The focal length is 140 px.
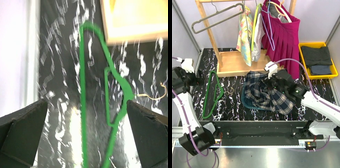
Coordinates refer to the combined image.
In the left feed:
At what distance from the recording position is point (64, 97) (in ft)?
1.207

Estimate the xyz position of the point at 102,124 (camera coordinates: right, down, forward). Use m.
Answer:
(0.049, 0.106, 0.352)

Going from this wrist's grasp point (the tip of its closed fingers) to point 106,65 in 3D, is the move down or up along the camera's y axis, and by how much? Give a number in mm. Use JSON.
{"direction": "up", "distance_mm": 72}

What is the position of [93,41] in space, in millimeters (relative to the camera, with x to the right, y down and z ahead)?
(25, -121, 384)

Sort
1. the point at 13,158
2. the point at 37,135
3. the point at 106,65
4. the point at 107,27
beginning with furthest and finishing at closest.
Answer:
1. the point at 106,65
2. the point at 107,27
3. the point at 37,135
4. the point at 13,158

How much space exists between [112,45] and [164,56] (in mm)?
146

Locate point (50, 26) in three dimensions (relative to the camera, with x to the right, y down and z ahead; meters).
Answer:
(-0.097, -0.166, 0.399)

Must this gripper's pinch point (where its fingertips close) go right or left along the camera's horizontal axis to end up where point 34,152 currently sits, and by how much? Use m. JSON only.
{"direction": "left", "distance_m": 0.046}

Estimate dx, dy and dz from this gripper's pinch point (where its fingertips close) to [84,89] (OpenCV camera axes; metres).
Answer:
(-0.003, -0.005, 0.217)

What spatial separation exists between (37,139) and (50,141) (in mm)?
257

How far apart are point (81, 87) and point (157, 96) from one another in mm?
204

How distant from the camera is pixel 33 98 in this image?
374 millimetres

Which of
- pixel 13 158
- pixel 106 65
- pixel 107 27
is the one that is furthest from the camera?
pixel 106 65

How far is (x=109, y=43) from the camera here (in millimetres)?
375

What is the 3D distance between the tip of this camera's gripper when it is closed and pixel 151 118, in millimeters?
71

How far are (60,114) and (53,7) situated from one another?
0.312 meters

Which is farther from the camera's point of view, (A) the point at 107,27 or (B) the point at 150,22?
(B) the point at 150,22

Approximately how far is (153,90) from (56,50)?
28.6cm

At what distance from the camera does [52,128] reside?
35.9cm

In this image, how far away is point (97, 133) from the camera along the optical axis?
35.0 centimetres

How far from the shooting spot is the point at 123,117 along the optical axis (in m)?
0.350

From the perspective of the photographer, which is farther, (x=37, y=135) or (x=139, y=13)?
(x=139, y=13)

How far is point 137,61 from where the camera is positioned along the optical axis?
1.210ft

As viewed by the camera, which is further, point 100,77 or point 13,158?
point 100,77

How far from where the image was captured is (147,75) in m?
0.362

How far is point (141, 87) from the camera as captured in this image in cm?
35.8

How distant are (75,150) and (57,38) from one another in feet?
1.019
